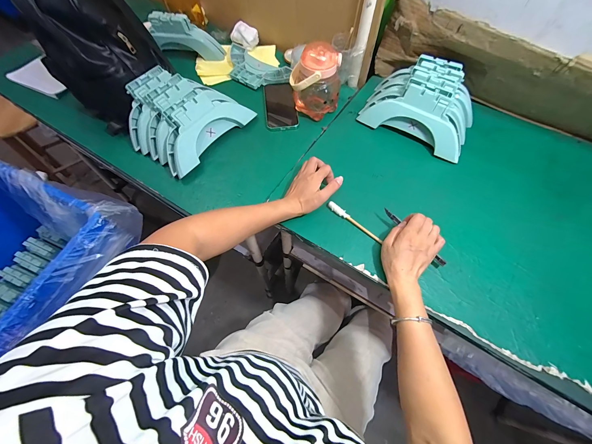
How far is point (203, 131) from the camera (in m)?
0.604
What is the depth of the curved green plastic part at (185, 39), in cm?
77.4
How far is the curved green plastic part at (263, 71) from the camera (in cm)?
77.2
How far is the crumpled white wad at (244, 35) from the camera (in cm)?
82.2
